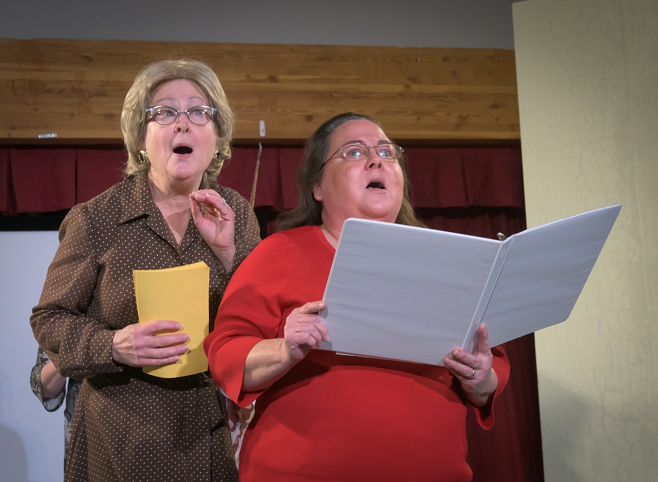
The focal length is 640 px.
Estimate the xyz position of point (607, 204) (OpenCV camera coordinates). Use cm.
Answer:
(116, -15, 265)

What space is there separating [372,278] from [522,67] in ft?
6.59

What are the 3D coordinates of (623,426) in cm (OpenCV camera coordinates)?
(119, 75, 257)

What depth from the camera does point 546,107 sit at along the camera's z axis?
2764 mm

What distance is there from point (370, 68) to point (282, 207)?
3.62 ft

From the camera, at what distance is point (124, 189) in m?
1.61

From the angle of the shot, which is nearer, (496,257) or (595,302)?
(496,257)

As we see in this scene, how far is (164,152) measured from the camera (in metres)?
1.56

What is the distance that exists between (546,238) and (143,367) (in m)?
0.88

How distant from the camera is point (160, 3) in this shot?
4250 millimetres

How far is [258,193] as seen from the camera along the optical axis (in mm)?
4117

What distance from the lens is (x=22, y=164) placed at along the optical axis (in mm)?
3889

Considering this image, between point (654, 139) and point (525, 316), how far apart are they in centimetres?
164

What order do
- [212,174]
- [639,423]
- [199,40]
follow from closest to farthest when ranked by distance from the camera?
[212,174]
[639,423]
[199,40]

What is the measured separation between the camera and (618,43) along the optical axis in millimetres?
2729

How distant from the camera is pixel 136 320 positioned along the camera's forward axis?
1.47m

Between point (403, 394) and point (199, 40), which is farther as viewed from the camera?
point (199, 40)

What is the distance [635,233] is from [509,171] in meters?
1.91

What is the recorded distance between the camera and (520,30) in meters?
2.82

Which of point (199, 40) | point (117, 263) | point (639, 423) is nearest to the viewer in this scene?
point (117, 263)

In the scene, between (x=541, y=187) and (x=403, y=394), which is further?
(x=541, y=187)

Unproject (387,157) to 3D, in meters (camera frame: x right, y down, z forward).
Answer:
(0.15, -0.21, 1.64)

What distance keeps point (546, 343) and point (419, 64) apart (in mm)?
2342
